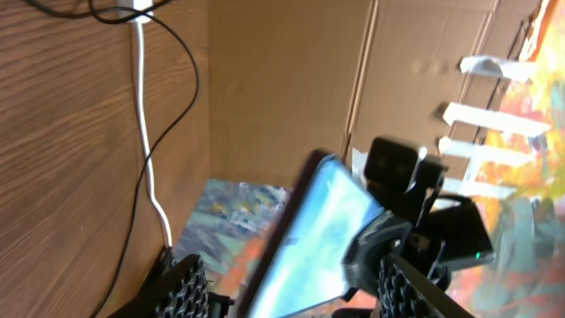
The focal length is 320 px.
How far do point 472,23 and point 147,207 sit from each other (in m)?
0.906

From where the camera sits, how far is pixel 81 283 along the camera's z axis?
1.310 ft

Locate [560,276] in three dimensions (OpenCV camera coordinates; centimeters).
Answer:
(110.0, 46.6, 122.7)

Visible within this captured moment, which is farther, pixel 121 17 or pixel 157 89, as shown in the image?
pixel 157 89

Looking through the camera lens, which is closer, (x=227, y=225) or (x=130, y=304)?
(x=130, y=304)

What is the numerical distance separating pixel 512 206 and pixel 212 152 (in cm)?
106.1

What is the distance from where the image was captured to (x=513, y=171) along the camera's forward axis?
3.393 ft

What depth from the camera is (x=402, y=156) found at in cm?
26.5

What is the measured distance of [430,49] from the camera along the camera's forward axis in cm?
85.9

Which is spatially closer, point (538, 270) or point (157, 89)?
point (157, 89)

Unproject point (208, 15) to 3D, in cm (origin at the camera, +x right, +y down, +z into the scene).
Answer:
(-19.7, -38.4, 84.3)

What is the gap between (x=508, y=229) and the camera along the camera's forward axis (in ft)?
3.750

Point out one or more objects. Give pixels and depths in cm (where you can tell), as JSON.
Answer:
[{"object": "phone", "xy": [308, 241], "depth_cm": 14.3}, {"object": "white cord", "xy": [146, 147]}]

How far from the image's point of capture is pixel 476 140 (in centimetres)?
98.5

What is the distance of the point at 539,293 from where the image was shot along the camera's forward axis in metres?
1.274

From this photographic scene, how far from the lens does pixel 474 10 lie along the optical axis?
810mm

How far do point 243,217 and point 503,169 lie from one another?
900mm

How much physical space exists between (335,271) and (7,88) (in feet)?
1.006
